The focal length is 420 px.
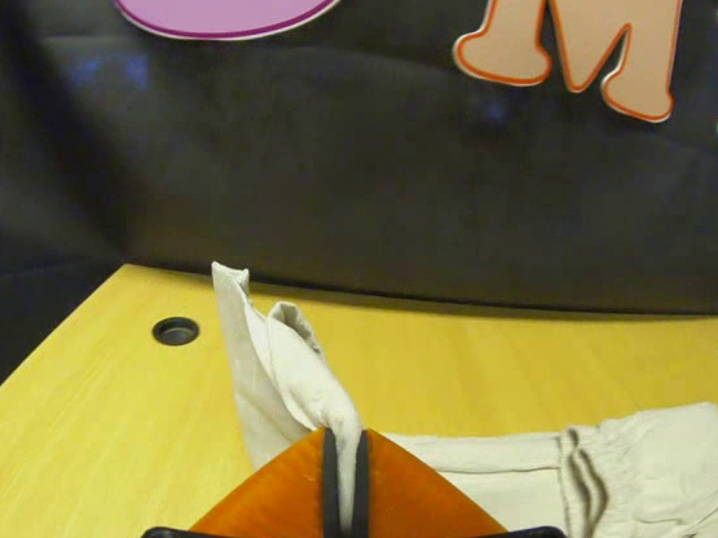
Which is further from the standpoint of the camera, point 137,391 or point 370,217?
point 370,217

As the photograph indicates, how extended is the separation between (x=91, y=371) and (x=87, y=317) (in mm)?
94

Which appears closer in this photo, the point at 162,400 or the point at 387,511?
the point at 387,511

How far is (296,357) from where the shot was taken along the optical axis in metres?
0.159

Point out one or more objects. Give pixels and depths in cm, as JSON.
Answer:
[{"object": "pinched cuff", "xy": [271, 356], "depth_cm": 16.0}, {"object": "trousers", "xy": [639, 485], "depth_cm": 26.3}, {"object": "wooden table", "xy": [70, 466], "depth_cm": 24.3}]

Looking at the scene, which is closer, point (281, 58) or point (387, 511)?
point (387, 511)

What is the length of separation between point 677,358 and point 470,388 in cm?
37.3

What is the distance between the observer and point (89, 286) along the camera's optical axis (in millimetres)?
495

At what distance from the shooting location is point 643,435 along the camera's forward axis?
0.316 metres

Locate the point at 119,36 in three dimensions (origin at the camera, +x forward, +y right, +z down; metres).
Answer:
(0.308, -0.245, -0.268)

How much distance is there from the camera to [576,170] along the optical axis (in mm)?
421

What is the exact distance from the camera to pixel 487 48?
1.088ft

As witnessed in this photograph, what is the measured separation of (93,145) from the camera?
38.1 centimetres

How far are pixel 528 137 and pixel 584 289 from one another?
0.266 metres

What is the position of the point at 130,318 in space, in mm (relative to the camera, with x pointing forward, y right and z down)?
(427, -266, 68)

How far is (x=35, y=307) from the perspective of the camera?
1.538 feet

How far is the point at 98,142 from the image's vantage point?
0.380 m

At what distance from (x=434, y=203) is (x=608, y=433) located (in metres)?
0.333
